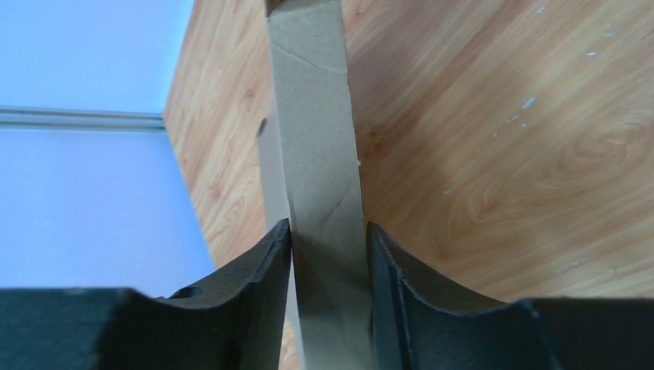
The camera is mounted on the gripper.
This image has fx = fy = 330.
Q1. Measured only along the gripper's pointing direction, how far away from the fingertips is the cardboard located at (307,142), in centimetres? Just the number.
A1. 1.5

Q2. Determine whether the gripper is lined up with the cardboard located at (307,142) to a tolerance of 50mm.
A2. Yes.

